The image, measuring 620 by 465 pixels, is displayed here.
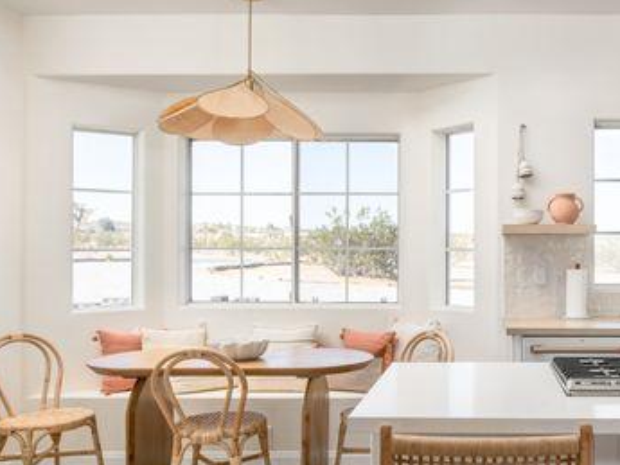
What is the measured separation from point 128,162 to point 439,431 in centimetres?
407

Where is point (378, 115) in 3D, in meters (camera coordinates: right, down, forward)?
(0.49, -0.82, 5.34)

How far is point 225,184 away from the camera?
5.56m

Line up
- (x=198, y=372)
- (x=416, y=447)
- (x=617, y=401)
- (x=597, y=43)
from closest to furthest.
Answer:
(x=416, y=447) < (x=617, y=401) < (x=198, y=372) < (x=597, y=43)

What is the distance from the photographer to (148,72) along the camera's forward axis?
4956 millimetres

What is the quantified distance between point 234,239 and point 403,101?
61.9 inches

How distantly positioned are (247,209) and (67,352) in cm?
158

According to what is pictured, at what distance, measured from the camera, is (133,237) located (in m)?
5.43

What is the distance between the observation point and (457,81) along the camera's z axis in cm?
495

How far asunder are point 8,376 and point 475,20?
3670mm

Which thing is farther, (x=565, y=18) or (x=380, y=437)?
(x=565, y=18)

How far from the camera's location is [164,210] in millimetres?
5496

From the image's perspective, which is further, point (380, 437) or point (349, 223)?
point (349, 223)

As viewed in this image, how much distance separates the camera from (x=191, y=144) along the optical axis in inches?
221

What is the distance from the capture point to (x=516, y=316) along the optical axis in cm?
466

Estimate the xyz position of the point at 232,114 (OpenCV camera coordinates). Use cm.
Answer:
(-36, -56, 360)

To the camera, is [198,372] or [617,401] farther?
[198,372]

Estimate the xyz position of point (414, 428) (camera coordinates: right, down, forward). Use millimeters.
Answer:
(261, 491, 1849)

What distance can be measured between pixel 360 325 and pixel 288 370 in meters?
1.45

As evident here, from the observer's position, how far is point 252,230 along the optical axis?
554cm

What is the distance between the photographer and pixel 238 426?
363cm

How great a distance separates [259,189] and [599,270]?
96.1 inches

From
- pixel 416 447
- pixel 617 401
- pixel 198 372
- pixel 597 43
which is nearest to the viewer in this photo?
pixel 416 447
